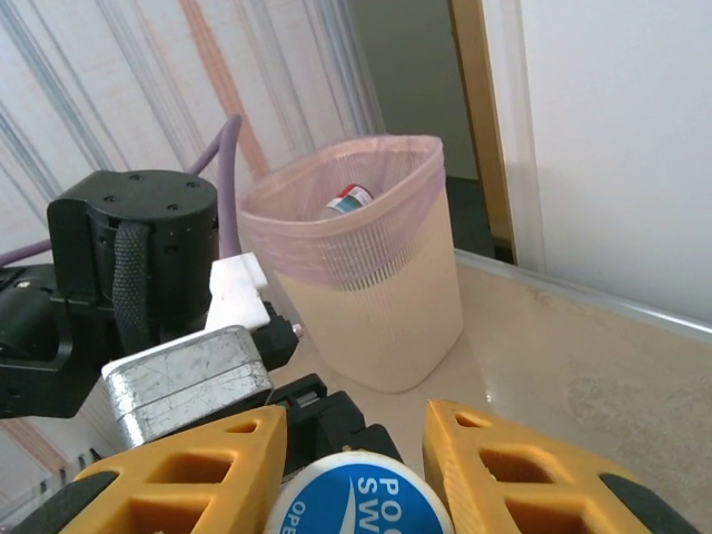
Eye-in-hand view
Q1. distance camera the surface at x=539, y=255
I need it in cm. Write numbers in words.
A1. eighty-four centimetres

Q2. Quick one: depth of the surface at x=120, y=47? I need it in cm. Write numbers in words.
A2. sixty-two centimetres

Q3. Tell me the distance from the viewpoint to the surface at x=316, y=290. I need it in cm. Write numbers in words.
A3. fifty-four centimetres

